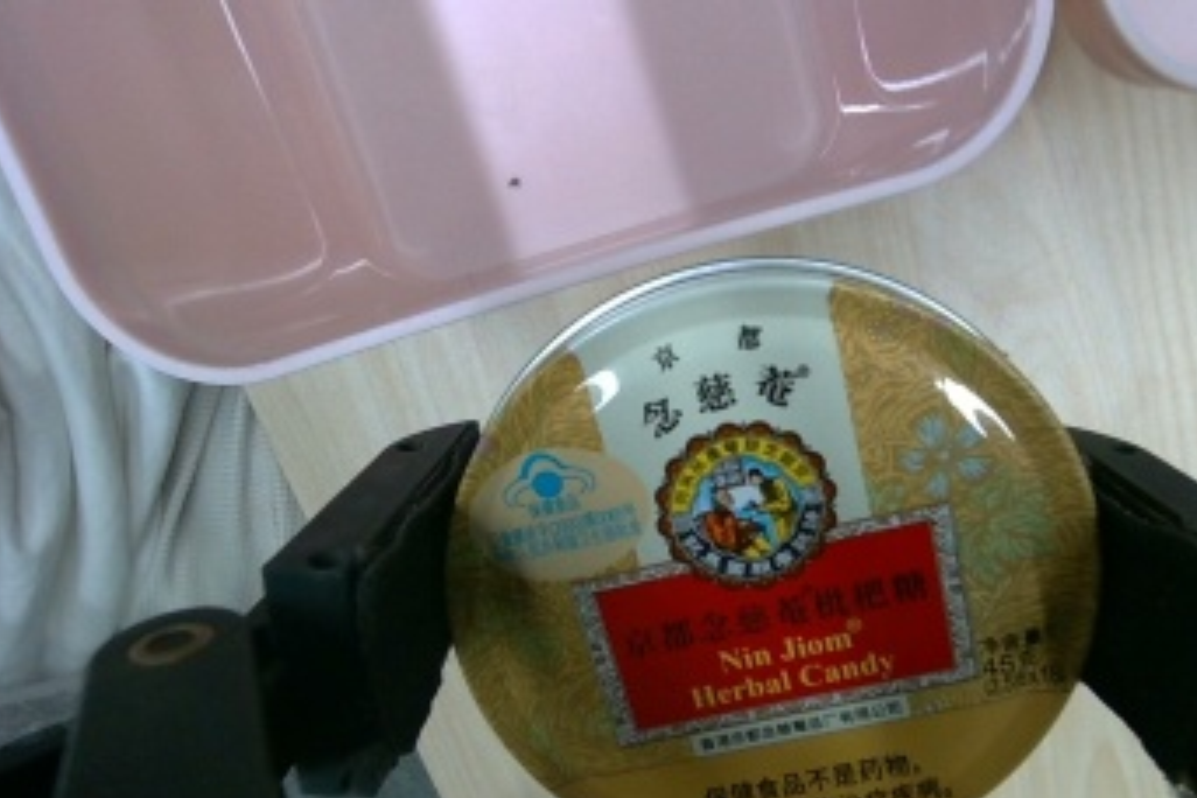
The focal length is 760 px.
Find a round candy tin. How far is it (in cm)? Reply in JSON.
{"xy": [775, 547], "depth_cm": 7.0}
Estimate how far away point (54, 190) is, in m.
0.12
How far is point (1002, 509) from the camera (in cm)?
7.0
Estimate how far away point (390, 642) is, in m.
0.07
